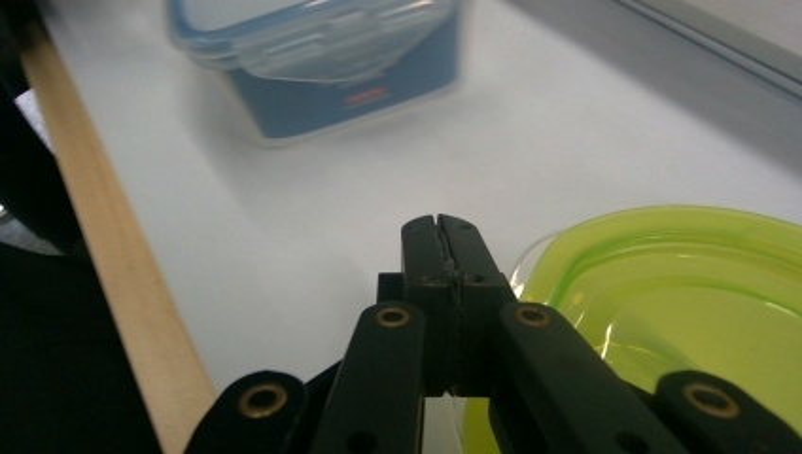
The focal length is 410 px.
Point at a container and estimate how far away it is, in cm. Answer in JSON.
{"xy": [322, 61], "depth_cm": 15.8}
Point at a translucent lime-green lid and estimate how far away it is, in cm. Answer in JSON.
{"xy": [672, 279], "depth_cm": 14.2}
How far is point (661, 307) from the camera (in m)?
0.137
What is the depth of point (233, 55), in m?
0.146
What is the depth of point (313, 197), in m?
0.190
